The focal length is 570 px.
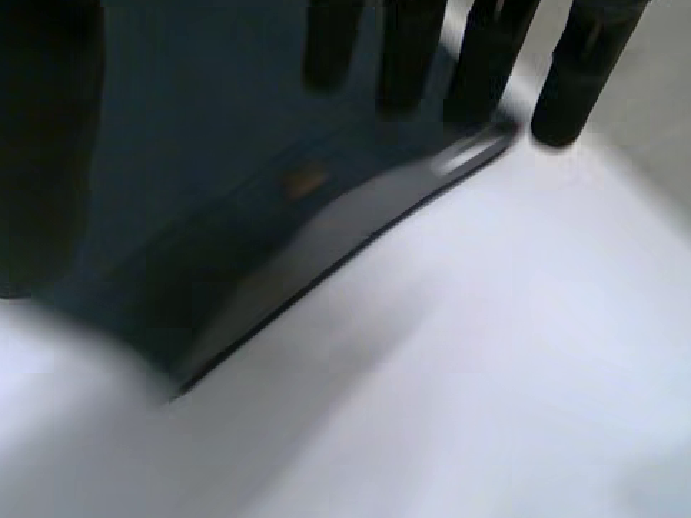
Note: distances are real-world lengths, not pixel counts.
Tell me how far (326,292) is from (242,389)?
0.078 meters

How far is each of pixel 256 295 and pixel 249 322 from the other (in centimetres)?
1.7

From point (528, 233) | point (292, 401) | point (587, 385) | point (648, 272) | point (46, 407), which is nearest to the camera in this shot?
point (46, 407)

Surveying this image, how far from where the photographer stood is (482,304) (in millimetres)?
367

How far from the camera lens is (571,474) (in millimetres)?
316

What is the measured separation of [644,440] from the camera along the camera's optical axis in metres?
0.369

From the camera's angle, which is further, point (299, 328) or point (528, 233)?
point (528, 233)

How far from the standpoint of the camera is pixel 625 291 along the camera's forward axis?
0.484 metres

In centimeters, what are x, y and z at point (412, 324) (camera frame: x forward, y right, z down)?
(32.2, 3.8, 3.7)

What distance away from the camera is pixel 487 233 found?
421 mm

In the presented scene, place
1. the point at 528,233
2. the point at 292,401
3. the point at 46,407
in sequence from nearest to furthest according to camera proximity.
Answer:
1. the point at 46,407
2. the point at 292,401
3. the point at 528,233

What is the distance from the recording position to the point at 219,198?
30.2cm

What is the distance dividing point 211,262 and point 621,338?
1.057 feet

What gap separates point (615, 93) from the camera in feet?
1.908

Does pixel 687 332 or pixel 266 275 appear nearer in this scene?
pixel 266 275

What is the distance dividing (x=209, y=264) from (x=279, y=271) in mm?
38

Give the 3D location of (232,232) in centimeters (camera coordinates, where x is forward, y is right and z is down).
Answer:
(29.3, -5.9, -1.4)

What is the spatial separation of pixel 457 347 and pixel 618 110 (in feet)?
1.293

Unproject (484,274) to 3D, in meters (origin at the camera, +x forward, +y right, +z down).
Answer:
(0.388, 0.094, 0.010)

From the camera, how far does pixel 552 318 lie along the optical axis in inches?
15.72

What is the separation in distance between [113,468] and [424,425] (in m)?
0.149

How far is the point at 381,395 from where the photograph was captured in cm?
28.0

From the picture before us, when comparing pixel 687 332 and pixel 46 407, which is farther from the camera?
pixel 687 332
